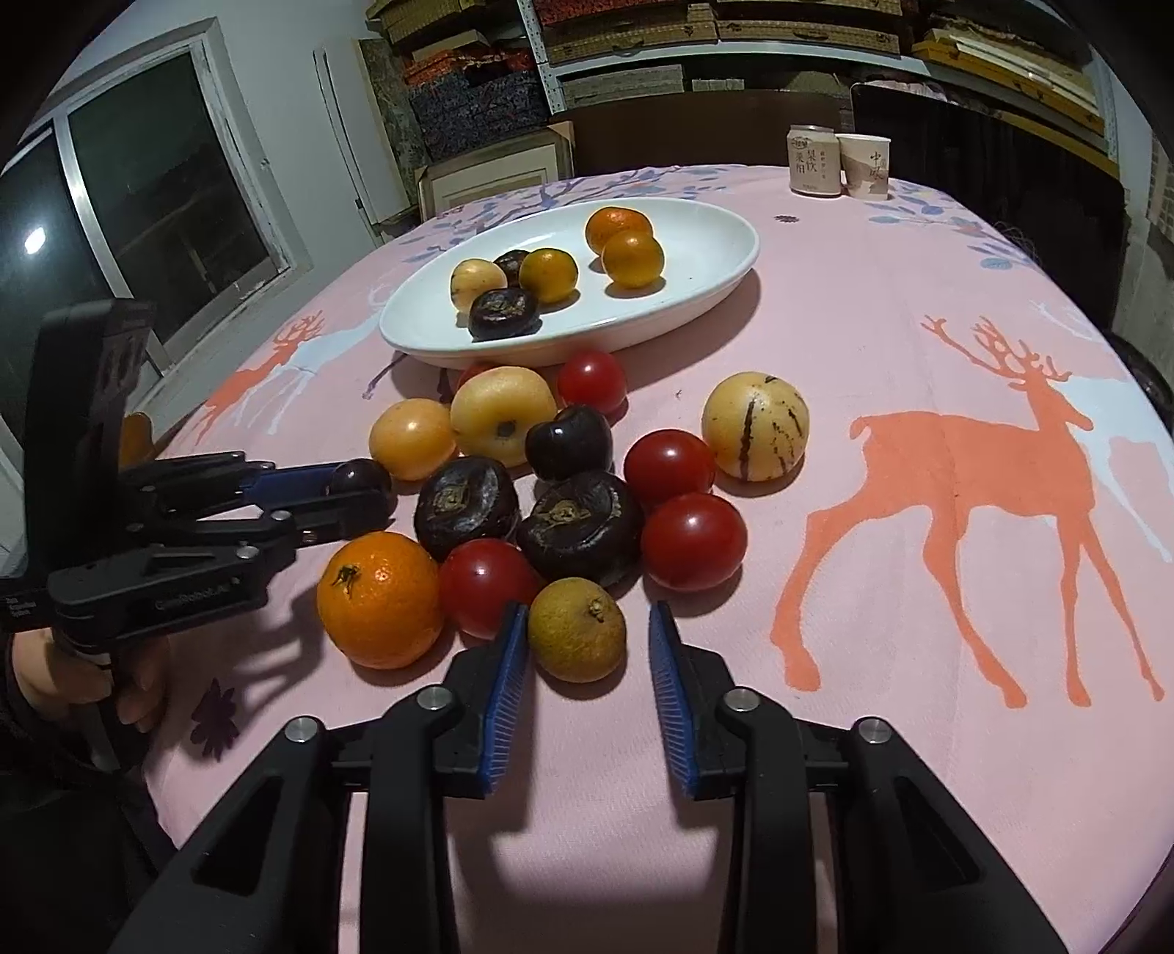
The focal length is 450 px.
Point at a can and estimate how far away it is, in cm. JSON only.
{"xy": [813, 147], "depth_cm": 34.6}
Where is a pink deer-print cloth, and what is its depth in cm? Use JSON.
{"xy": [960, 571], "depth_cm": 11.1}
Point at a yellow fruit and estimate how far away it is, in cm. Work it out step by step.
Position in the image: (577, 630)
Opposite edges: (576, 577), (576, 682)
Span in pixels = 682 − 577 = 105 px
True span ≈ 2.8 cm
Distance = focal length × true span ÷ span in pixels = 450 × 2.8 ÷ 105 = 12.0 cm
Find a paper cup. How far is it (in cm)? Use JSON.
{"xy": [870, 173], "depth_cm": 34.7}
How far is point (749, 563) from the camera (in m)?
0.136
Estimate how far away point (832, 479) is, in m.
0.148
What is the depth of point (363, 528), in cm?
16.7
